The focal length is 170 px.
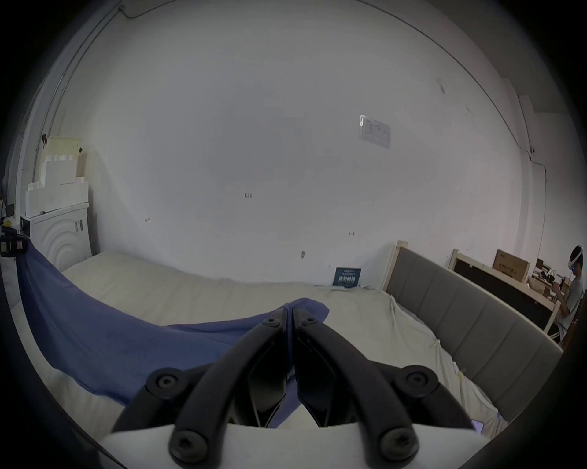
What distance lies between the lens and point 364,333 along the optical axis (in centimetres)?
59.7

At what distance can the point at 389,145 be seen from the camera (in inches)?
34.87

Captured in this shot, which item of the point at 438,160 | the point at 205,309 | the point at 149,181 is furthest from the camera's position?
the point at 438,160

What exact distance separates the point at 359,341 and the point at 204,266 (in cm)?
89.2

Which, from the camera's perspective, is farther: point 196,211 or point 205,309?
point 196,211

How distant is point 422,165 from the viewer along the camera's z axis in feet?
3.075

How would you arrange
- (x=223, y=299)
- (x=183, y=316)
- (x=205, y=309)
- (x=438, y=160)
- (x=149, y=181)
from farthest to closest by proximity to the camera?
(x=438, y=160), (x=149, y=181), (x=223, y=299), (x=205, y=309), (x=183, y=316)

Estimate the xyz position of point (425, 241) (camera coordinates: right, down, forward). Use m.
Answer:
(1.002, 0.048, 1.081)

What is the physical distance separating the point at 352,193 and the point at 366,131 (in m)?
0.398

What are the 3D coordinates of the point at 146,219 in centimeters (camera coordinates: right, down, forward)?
(-90.3, -9.8, 81.9)

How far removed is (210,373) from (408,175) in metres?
1.277

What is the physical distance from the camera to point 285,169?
862 mm

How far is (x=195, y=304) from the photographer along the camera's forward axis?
0.626 metres

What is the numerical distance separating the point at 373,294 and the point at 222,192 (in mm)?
1020

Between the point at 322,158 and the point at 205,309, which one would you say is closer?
the point at 205,309

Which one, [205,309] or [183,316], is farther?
[205,309]

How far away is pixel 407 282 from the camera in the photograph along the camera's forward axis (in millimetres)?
808

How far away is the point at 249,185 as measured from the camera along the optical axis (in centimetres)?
86.0

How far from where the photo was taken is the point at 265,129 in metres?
0.795

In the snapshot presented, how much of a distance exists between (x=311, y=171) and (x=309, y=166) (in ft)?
0.092

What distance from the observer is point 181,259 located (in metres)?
0.901

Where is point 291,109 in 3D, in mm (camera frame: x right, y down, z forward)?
(-11, -676, 782)

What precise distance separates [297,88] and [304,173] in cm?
51.8
